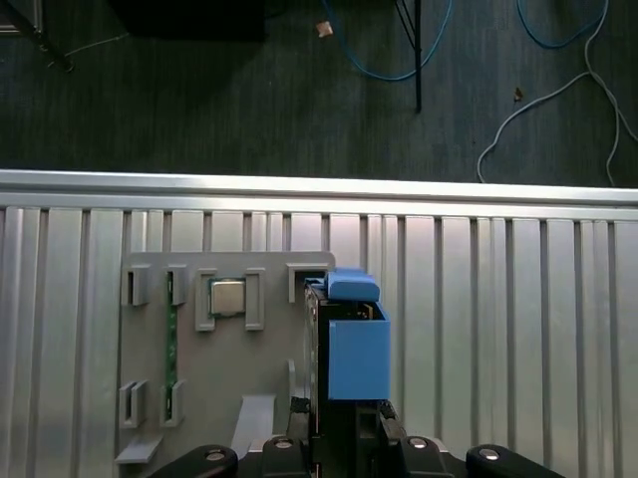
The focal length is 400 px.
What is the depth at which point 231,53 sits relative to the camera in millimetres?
1235

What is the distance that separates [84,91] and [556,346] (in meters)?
1.370

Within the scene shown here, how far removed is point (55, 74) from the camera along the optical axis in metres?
1.188

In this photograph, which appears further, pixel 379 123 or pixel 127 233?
pixel 379 123

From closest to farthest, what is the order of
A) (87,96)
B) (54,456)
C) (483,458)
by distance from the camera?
(483,458)
(54,456)
(87,96)

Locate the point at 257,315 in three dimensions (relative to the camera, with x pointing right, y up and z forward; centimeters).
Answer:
(-5.9, -6.9, 38.0)

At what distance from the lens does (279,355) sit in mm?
386

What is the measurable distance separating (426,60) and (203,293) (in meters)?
1.220

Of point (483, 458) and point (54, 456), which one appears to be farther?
point (54, 456)

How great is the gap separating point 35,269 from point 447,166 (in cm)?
116.8

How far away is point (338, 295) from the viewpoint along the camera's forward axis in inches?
5.12

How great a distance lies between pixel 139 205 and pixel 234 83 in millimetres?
965

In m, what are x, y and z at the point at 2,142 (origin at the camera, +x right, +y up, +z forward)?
(-0.944, 0.300, 1.161)

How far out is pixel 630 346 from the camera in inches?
16.72

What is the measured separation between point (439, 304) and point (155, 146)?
1066 mm

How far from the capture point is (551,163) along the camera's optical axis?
1313mm

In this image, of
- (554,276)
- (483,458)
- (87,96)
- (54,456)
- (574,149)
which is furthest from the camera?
(574,149)

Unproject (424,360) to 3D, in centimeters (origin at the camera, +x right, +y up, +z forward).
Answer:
(10.8, -12.1, 40.5)

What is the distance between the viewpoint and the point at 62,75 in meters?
1.190

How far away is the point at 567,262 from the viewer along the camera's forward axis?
425mm

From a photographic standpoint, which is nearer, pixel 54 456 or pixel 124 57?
pixel 54 456

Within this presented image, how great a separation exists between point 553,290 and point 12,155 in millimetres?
1417

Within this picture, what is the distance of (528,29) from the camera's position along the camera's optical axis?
1.338 m
